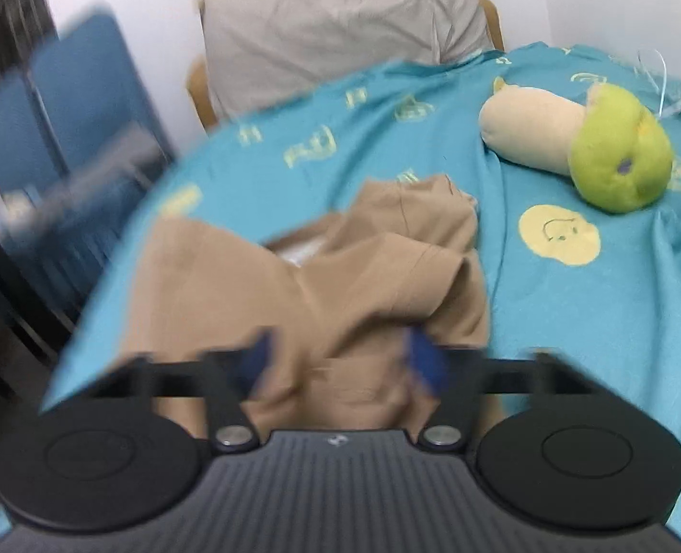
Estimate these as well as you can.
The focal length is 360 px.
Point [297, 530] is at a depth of 4.0 cm.
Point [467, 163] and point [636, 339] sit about 23.3 cm from each other.
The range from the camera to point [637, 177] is 20.1 cm.
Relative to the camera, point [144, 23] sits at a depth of 72.9 cm.
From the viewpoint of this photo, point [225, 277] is 22.5 cm away.
